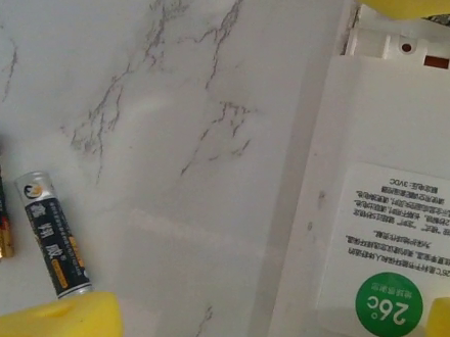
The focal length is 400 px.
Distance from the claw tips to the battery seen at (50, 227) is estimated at 2.9in.
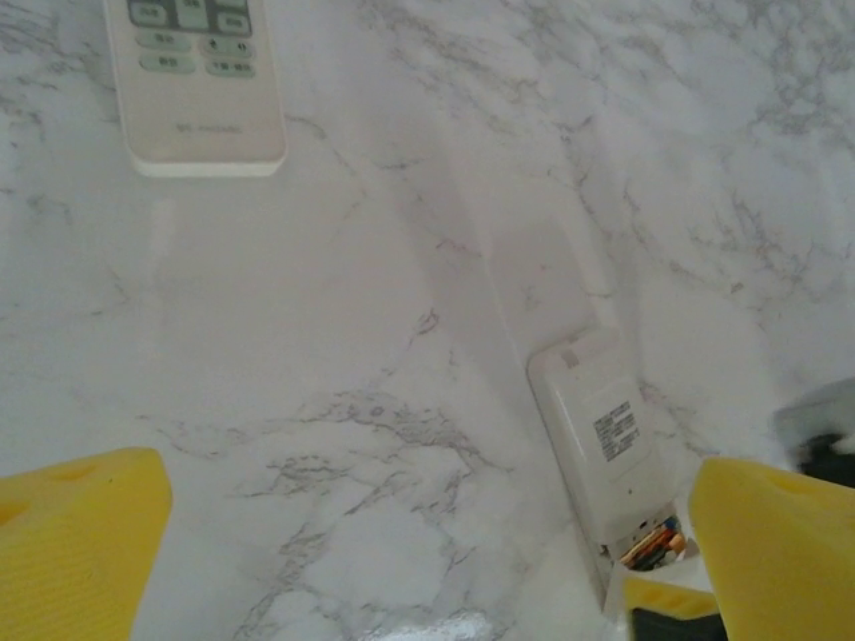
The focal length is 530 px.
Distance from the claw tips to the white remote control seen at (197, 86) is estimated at 6.4in.
